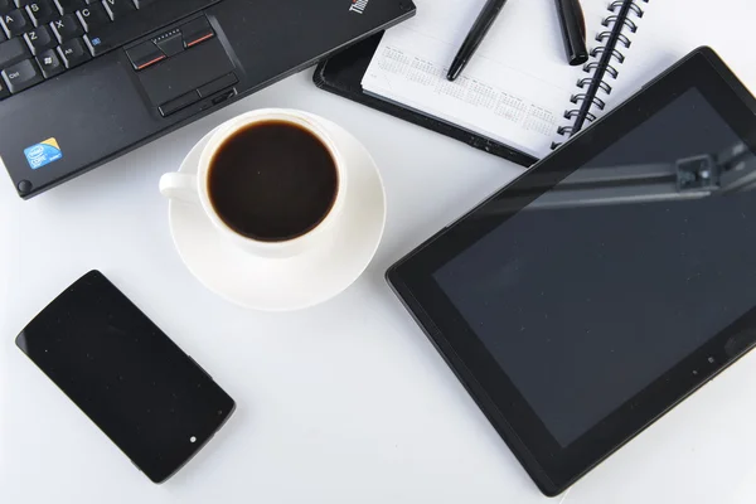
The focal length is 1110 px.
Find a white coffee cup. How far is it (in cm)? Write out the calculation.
Pixel: (203, 197)
Edges: (163, 175), (344, 200)
Size in pixels = sqrt((344 - 163)**2 + (200 - 175)**2) = 183 px
Actual size ~ 11.3 cm
Distance = focal length * actual size / size in pixels = 1110 * 11.3 / 183 = 68.5 cm
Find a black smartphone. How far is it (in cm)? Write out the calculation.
Pixel: (125, 374)
Edges: (52, 304), (200, 447)
Size in pixels = sqrt((200 - 52)**2 + (447 - 304)**2) = 206 px
Actual size ~ 13.7 cm
Distance = focal length * actual size / size in pixels = 1110 * 13.7 / 206 = 73.8 cm
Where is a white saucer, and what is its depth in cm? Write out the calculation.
Pixel: (289, 271)
Edges: (190, 269), (384, 216)
Size in pixels = sqrt((384 - 190)**2 + (269 - 216)**2) = 201 px
Actual size ~ 13.3 cm
Distance = focal length * actual size / size in pixels = 1110 * 13.3 / 201 = 73.4 cm
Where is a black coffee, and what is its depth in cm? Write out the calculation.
Pixel: (272, 182)
Edges: (208, 182), (338, 180)
Size in pixels = sqrt((338 - 208)**2 + (182 - 180)**2) = 130 px
Actual size ~ 8.1 cm
Distance = focal length * actual size / size in pixels = 1110 * 8.1 / 130 = 69.2 cm
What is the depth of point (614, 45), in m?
0.786
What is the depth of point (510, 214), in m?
0.741
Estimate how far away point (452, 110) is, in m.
0.777
